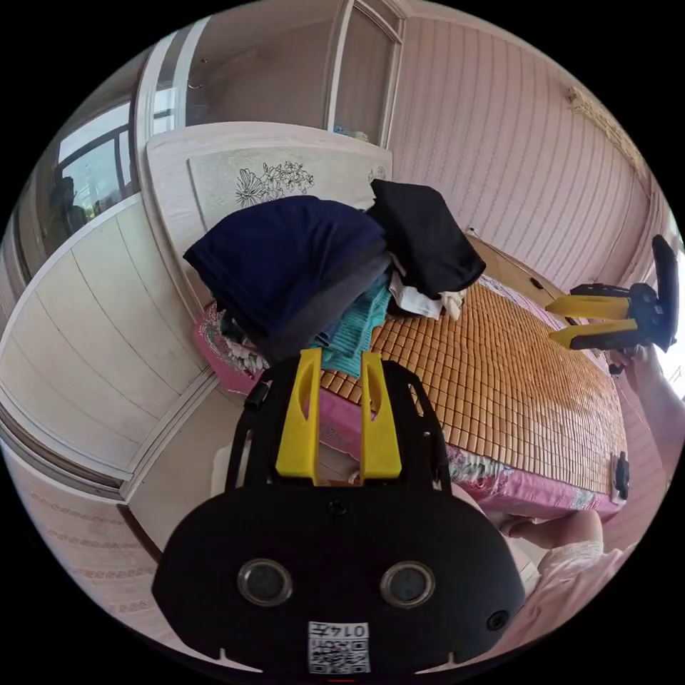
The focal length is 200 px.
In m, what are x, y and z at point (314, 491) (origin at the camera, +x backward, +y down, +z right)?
(-0.049, 0.041, -0.009)

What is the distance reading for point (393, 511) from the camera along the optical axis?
44mm

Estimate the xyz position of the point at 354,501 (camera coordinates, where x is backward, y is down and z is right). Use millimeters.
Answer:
(-47, 42, 2)

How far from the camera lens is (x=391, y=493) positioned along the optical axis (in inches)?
1.91

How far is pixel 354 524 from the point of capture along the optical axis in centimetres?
4.1

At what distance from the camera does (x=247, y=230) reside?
0.30m

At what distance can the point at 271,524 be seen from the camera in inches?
1.55

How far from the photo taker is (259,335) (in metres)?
0.32

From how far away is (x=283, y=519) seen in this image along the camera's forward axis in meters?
0.04

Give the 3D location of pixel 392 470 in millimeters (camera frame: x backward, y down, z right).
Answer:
(-60, 41, 15)

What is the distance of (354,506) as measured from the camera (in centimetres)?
4.6

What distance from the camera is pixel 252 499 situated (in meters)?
0.04
